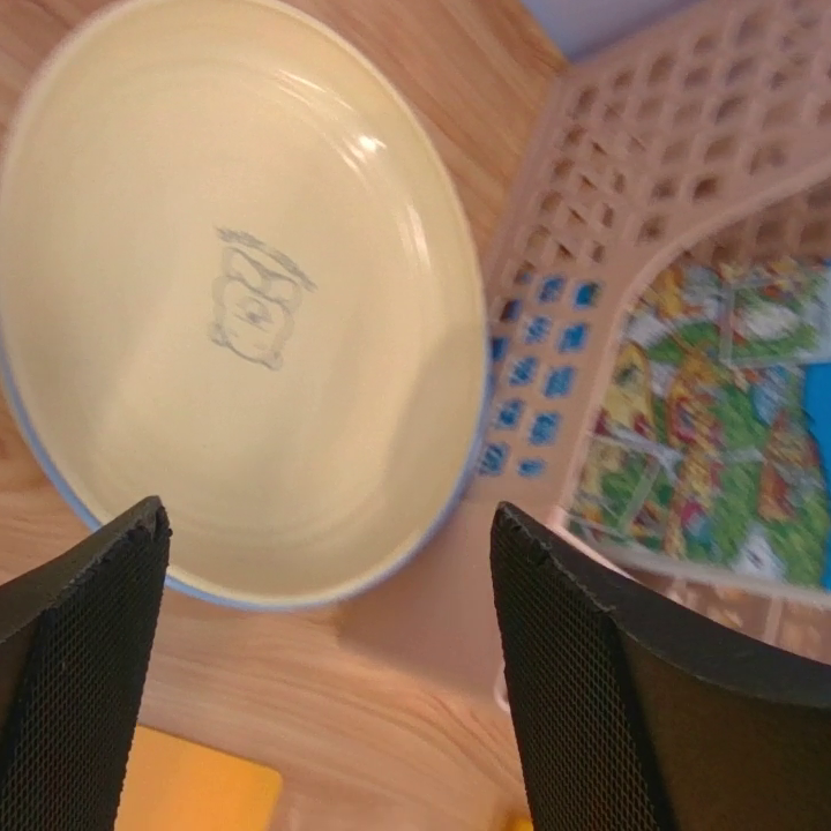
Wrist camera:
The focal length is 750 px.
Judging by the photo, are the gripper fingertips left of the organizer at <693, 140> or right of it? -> left
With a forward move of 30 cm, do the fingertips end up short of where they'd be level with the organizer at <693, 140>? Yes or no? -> No.
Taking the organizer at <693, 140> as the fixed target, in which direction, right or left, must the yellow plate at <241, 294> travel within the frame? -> right
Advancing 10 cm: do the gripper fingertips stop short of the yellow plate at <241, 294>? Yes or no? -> Yes.
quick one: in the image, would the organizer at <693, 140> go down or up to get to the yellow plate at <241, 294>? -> down
